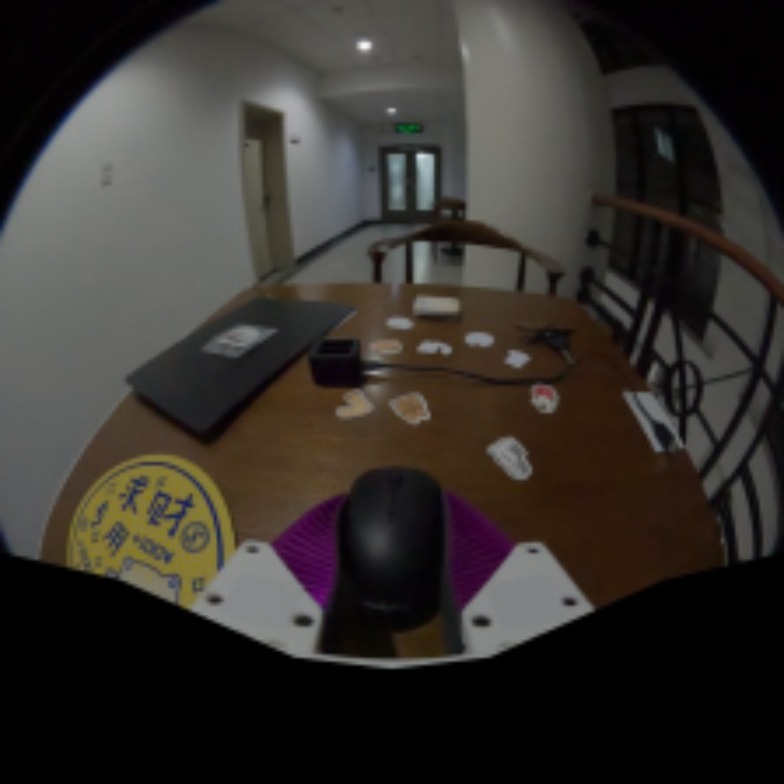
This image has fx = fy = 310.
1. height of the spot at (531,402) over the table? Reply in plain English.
Measured up from the table, the spot at (531,402) is at 0.000m.
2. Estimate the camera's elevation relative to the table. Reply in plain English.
The lens's height over the table is 0.187m.
